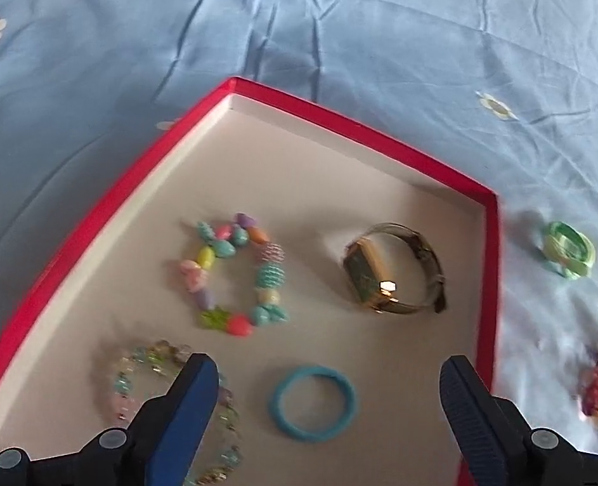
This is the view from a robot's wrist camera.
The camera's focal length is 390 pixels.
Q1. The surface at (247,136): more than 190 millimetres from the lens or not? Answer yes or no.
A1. Yes

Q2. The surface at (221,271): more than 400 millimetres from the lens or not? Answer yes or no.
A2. No

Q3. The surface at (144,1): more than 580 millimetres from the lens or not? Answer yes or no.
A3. No

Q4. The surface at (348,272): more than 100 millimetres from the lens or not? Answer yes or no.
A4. Yes

